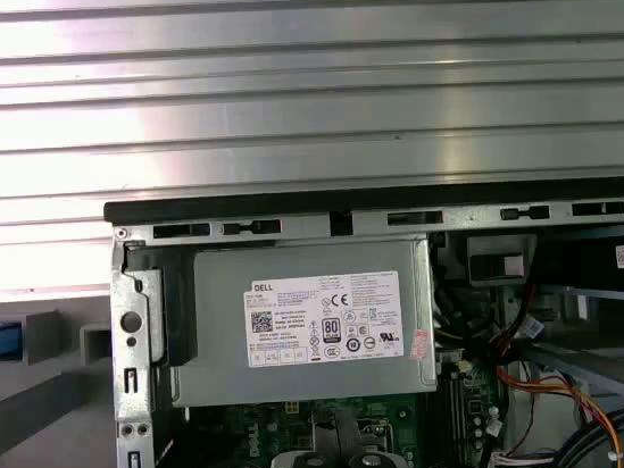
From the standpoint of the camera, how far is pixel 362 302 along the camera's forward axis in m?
0.222

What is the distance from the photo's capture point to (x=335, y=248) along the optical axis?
0.222 m

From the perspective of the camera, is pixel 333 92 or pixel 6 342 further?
pixel 333 92

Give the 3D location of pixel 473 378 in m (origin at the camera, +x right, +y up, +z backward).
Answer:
(0.130, -0.117, -0.357)

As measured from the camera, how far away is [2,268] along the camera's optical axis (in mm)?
374

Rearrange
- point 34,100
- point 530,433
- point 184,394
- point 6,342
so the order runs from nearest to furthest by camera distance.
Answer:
point 184,394 < point 6,342 < point 530,433 < point 34,100

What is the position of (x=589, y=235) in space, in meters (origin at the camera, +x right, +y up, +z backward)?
(0.166, -0.001, -0.268)

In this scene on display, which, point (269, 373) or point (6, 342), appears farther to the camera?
point (6, 342)

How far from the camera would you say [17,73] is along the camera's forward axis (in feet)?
1.267

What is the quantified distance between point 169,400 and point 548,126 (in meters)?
0.374

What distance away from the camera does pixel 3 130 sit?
1.254 feet

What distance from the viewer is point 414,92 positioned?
1.297ft

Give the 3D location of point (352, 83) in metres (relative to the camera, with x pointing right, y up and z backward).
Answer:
(0.035, 0.130, -0.394)

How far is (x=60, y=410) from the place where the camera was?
335 millimetres

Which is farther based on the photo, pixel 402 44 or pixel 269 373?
pixel 402 44

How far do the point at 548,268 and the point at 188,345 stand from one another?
248mm

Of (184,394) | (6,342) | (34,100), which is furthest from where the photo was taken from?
(34,100)

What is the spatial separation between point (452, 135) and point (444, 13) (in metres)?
0.109

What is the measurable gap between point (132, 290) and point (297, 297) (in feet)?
0.253

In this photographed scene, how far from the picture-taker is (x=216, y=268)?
0.723 ft

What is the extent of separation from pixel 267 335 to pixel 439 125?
0.262 meters

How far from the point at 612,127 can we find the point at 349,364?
0.342 metres

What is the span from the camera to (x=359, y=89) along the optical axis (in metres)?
0.394
